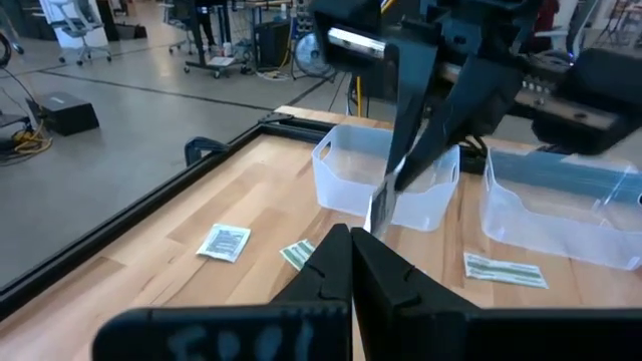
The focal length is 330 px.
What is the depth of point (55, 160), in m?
2.294
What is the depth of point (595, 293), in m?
0.356
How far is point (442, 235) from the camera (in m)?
0.434
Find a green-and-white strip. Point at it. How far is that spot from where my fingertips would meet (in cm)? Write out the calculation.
Where the fingertips would meet: at (353, 240), depth ≈ 11.0 cm
Green-and-white strip: at (500, 271), depth ≈ 38.0 cm
Forward = object depth − fingertip depth = 38.0 − 11.0 = 27.0 cm
Right of the fingertips ≈ 19.8 cm
Down from the fingertips ≈ 8.5 cm
Distance = √(forward² + right² + down²) = √(27.0² + 19.8² + 8.5²) = 34.5 cm
